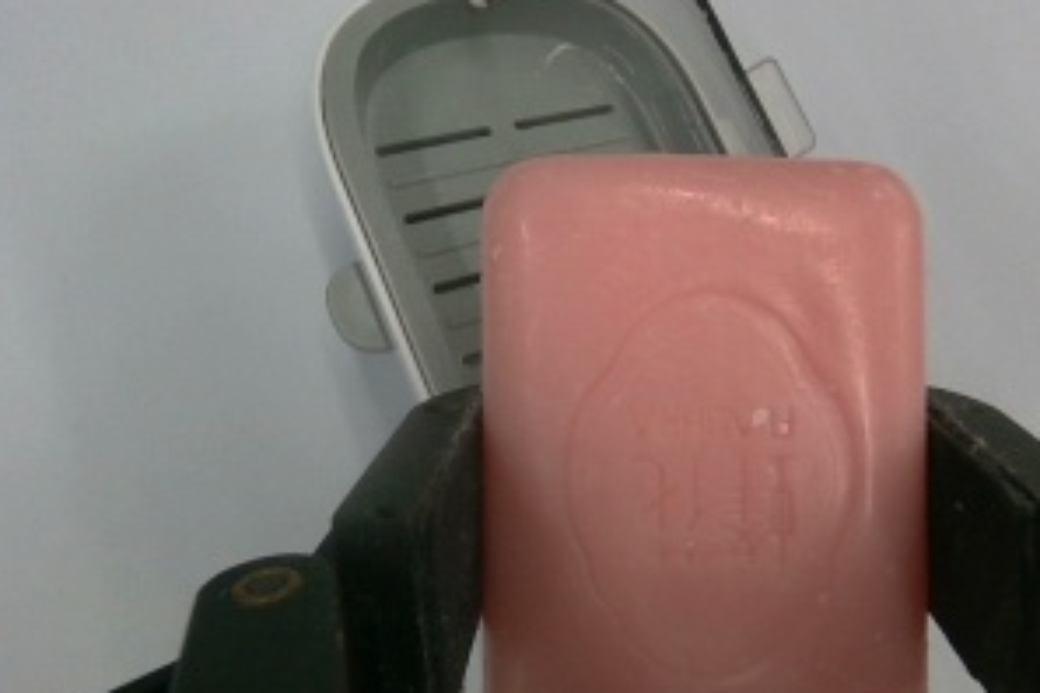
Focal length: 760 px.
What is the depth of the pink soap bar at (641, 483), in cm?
7.7
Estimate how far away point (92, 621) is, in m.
0.175
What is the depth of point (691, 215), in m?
0.075
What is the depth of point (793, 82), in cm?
22.1
